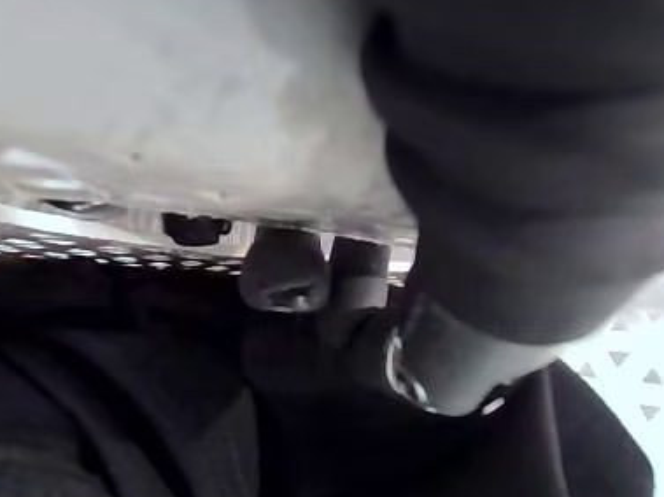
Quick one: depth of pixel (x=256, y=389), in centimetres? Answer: Estimated at 12 centimetres.
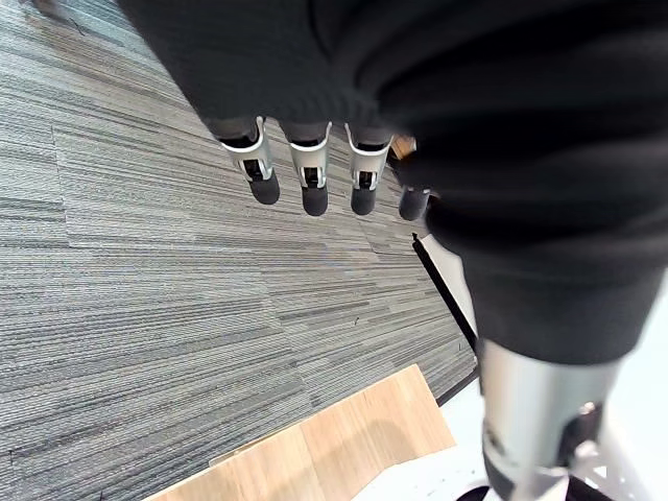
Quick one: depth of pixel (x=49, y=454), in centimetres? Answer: Estimated at 39 centimetres.
